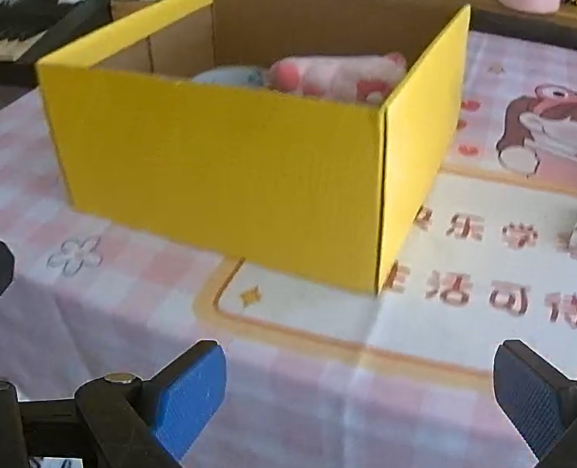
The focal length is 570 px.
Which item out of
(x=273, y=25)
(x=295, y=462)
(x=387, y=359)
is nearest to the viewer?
(x=387, y=359)

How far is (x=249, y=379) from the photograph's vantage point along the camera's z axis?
0.994 feet

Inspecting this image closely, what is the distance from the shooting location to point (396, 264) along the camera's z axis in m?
0.35

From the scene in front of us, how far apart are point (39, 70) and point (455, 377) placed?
1.024ft

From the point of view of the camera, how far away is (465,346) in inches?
11.60

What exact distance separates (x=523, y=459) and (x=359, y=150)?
17.3 cm

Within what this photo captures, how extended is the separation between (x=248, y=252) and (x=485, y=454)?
18.0cm

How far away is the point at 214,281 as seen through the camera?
0.35 metres

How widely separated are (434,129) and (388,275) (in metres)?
0.11

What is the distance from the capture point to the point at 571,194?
15.68 inches

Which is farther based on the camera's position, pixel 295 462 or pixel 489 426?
pixel 295 462

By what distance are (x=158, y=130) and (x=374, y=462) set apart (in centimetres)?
22.2

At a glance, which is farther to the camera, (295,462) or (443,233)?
(443,233)

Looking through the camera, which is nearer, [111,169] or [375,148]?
[375,148]

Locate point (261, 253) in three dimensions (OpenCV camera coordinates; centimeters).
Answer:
(-1.6, 1.2, 34.6)

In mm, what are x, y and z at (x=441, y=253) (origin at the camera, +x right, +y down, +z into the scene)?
(95, 12, 355)

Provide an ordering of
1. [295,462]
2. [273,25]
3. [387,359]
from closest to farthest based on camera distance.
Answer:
[387,359]
[295,462]
[273,25]

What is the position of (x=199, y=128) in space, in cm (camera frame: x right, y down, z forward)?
(-4.9, -5.6, 30.8)

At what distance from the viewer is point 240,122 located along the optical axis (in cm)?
29.3

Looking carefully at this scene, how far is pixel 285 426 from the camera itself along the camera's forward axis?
12.37 inches

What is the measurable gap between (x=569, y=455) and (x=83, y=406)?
0.07m

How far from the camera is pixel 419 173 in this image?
357mm

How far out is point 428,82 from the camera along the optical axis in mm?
329
